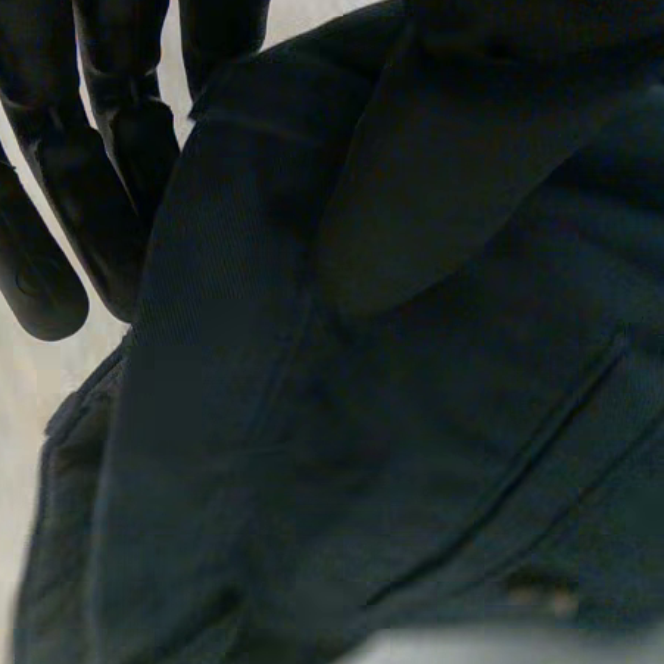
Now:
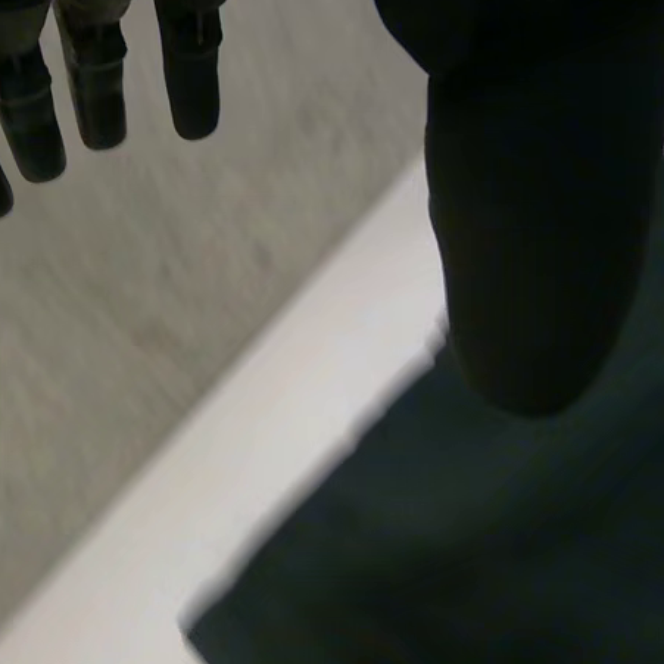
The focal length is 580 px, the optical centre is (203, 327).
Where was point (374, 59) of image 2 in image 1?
out of view
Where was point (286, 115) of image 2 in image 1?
out of view
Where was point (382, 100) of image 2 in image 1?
out of view
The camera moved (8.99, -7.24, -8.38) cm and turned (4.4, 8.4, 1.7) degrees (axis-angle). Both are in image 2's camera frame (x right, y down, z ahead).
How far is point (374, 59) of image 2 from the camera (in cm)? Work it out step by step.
Same point in image 1: out of view, so can't triangulate
Depth ≈ 83.8 cm
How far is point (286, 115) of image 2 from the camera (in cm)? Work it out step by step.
Same point in image 1: out of view, so can't triangulate
Depth ≈ 77.9 cm
